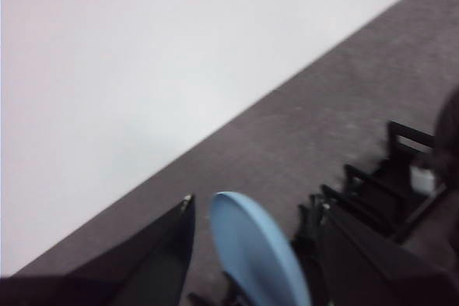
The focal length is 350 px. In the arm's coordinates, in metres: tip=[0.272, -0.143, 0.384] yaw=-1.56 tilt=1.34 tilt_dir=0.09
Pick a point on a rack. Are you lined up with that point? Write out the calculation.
Rack: at (374, 191)
Where the gripper would land, going straight down: below the picture
Gap right in the picture ≈ 0.075 m
Gap up in the picture ≈ 0.289 m
Picture right, in the arm's axes = (cos(yaw), sin(yaw)) = (cos(-1.56), sin(-1.56)) = (0.011, -1.000)
Picture up, in the arm's axes = (-sin(yaw), cos(yaw)) = (1.000, 0.011)
Move = gap right × picture right + gap up × picture up = 0.075 × (0.011, -1.000) + 0.289 × (1.000, 0.011) = (0.290, -0.072) m
Goal = tip + move = (0.272, -0.143) + (0.290, -0.072) = (0.562, -0.215) m
Distance to move = √(0.290² + (-0.072)²) = 0.299 m
Lined up (within 0.02 m)? 0.299 ≥ 0.02, so no
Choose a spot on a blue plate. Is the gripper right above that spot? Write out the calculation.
Blue plate: at (260, 260)
Where the gripper would land, going straight down: below the picture
Gap right in the picture ≈ -0.098 m
Gap up in the picture ≈ 0.199 m
Picture right, in the arm's axes = (cos(yaw), sin(yaw)) = (cos(-1.56), sin(-1.56)) = (0.011, -1.000)
Picture up, in the arm's axes = (-sin(yaw), cos(yaw)) = (1.000, 0.011)
Move = gap right × picture right + gap up × picture up = -0.098 × (0.011, -1.000) + 0.199 × (1.000, 0.011) = (0.198, 0.100) m
Goal = tip + move = (0.272, -0.143) + (0.198, 0.100) = (0.470, -0.043) m
Distance to move = √(0.198² + 0.100²) = 0.222 m
Lined up (within 0.02 m)? 0.222 ≥ 0.02, so no
